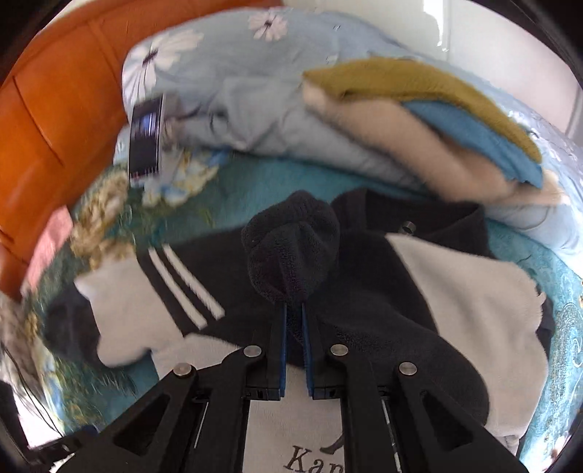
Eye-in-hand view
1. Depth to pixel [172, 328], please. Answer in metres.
0.165 metres.
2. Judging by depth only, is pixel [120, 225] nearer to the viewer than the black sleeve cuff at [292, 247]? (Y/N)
N.
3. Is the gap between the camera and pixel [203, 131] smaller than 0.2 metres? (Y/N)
N.
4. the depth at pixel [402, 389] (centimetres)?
5.3 centimetres.
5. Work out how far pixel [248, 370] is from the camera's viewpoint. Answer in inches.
2.7 inches.
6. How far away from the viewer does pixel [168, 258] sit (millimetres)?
198 millimetres.
